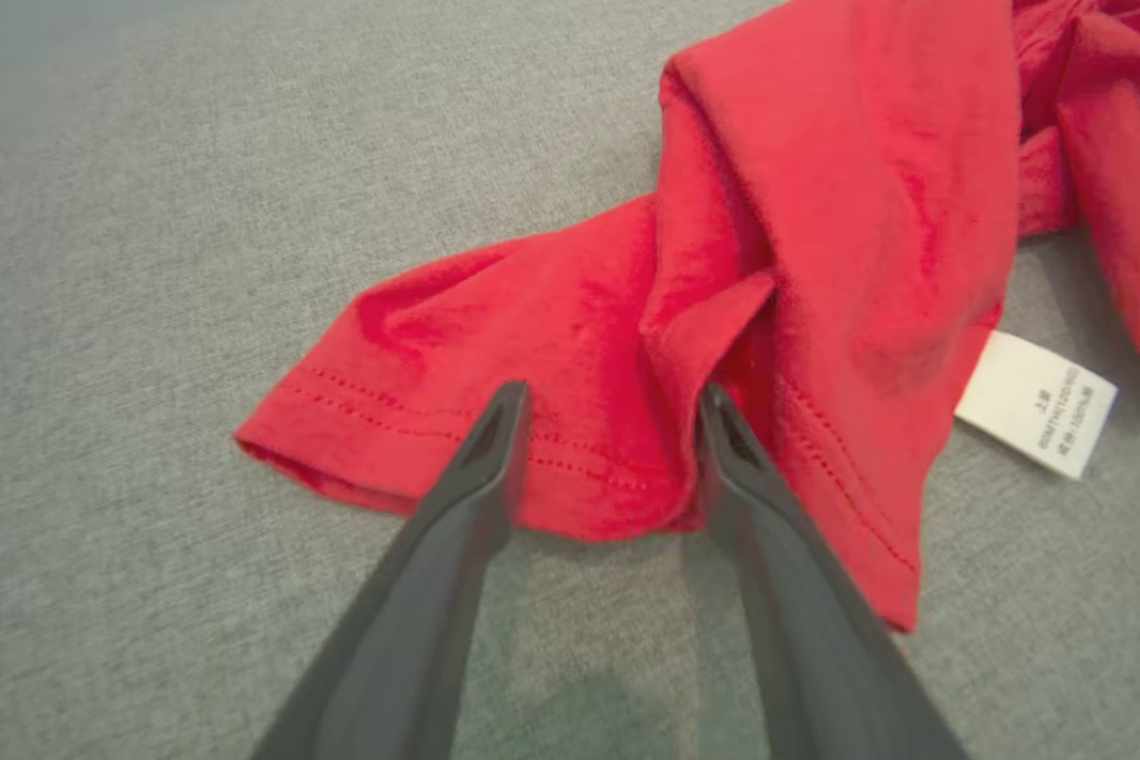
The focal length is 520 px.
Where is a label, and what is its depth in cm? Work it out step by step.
Pixel: (1040, 402)
Endpoints: (974, 372), (1099, 434)
Span in the image = sqrt((1099 - 974)**2 + (434 - 372)**2) = 140 px
True span ~ 3.1 cm
Distance = focal length * true span / span in the image = 520 * 3.1 / 140 = 11.5 cm
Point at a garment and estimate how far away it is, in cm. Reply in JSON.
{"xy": [797, 276], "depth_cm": 9.5}
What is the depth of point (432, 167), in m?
0.163
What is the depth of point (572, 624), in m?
0.105
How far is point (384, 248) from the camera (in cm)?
14.6
